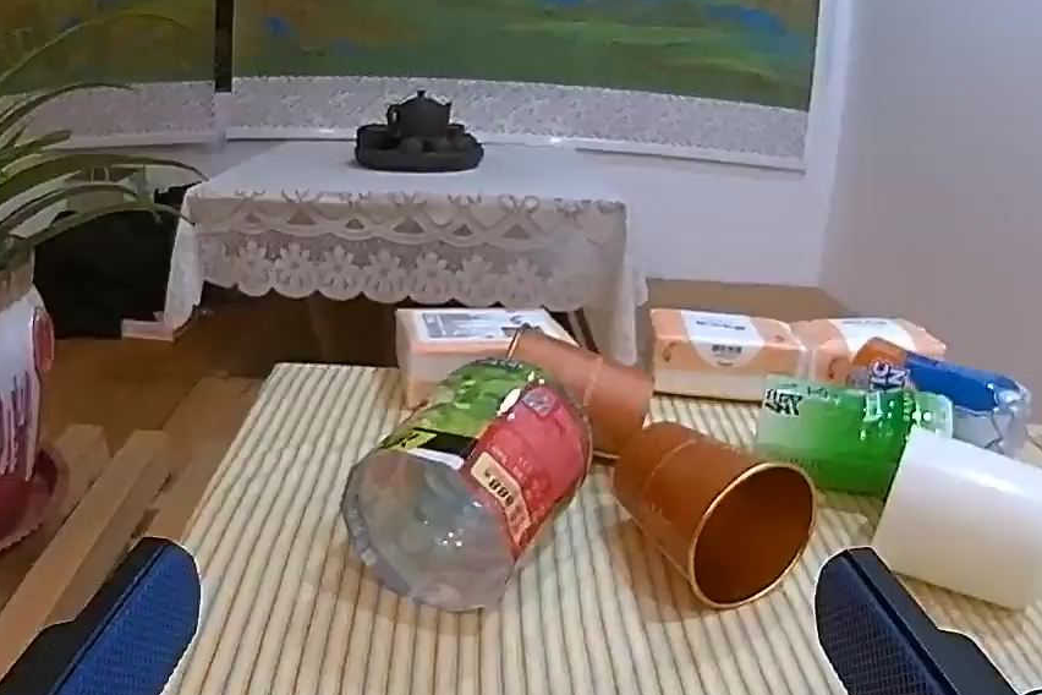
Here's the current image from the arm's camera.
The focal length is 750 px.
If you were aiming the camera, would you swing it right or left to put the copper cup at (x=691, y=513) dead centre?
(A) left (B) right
(B) right
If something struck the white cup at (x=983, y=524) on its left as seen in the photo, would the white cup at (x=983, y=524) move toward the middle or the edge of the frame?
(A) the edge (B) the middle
(A) the edge
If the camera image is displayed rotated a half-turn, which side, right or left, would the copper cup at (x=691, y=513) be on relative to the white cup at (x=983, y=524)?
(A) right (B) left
(A) right
